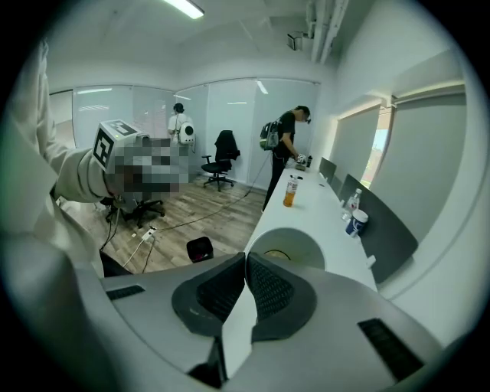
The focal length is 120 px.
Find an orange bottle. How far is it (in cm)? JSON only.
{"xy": [292, 188], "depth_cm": 67.3}
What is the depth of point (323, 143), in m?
1.854
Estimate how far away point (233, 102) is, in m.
2.102
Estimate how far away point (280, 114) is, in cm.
192.5
